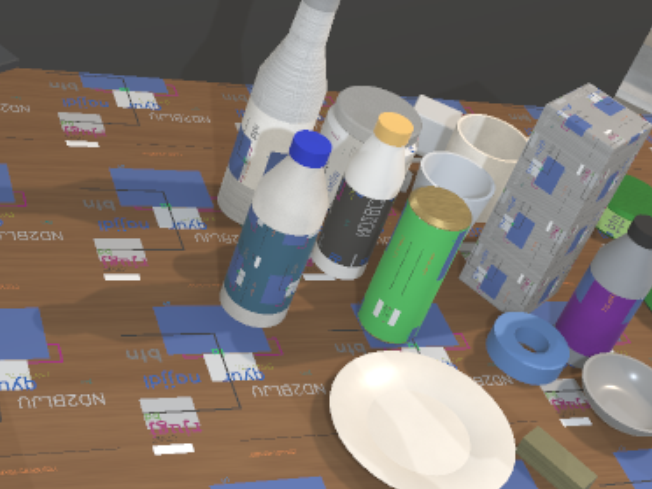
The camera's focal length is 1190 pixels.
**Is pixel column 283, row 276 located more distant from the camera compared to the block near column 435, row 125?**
no

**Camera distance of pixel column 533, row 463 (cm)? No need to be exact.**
about 93 cm

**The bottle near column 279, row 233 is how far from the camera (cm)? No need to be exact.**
about 90 cm

